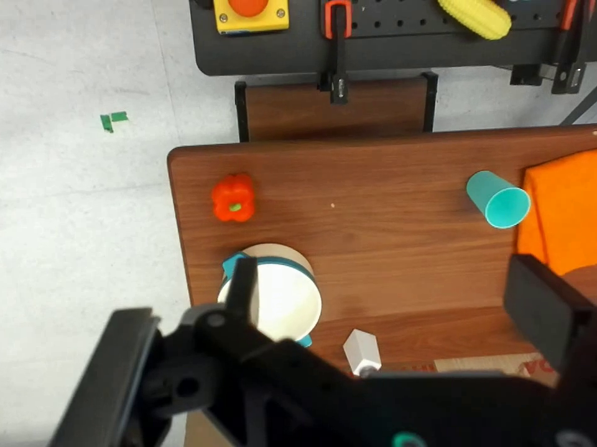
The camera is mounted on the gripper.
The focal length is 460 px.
the small blue plastic cup located at (499,200) width estimate (millimetres):
49
range to the brown wooden counter located at (395,242) (millimetres):
610
longest side of the small blue plastic cup located at (499,200) (millimetres):
79
est. distance the brown wooden counter located at (395,242) to the folded orange cloth located at (591,198) (millimetres):
263
distance between the round cream bowl located at (287,299) and the small blue plastic cup located at (499,200) (millimetres):
278
the round cream bowl located at (287,299) depth from viewpoint (millimetres):
577
